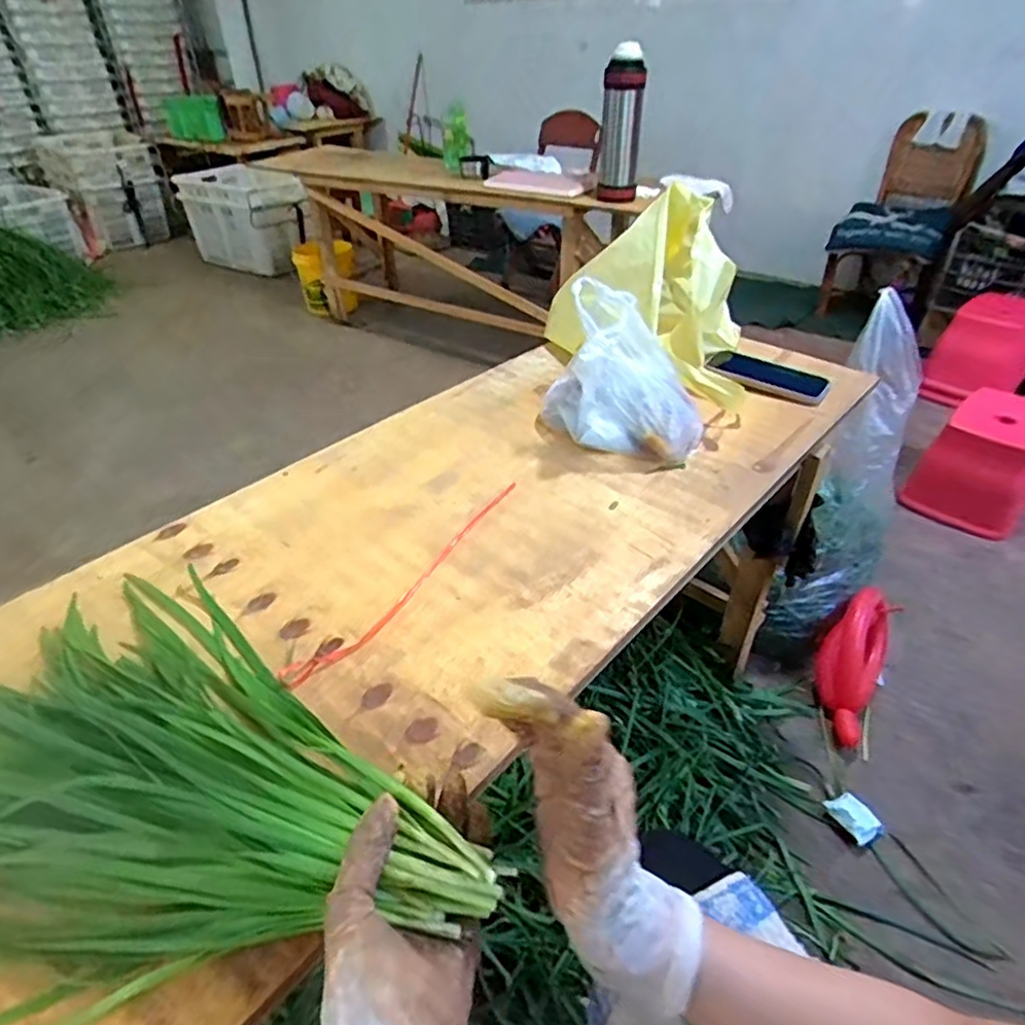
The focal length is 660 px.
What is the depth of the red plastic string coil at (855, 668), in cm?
119.3
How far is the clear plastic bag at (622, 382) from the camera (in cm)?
79.0
